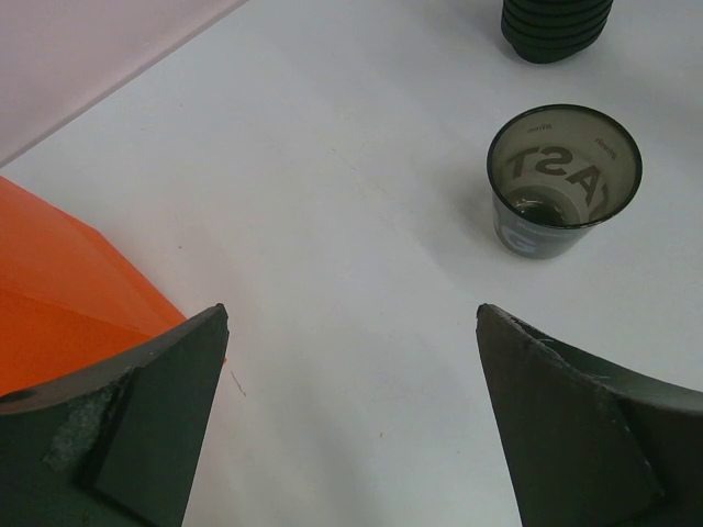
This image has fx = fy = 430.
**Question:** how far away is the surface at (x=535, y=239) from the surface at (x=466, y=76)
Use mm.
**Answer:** Around 205 millimetres

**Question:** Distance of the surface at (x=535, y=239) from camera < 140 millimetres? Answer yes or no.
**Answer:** No

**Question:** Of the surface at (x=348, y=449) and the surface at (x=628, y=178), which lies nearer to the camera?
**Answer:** The surface at (x=628, y=178)

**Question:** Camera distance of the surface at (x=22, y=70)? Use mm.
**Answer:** Around 459 millimetres

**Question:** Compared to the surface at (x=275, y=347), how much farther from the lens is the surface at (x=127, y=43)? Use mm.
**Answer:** Around 144 millimetres

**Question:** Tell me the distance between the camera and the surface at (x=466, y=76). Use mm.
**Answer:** Around 407 millimetres

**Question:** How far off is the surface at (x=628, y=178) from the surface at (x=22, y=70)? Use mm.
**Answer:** Around 583 millimetres

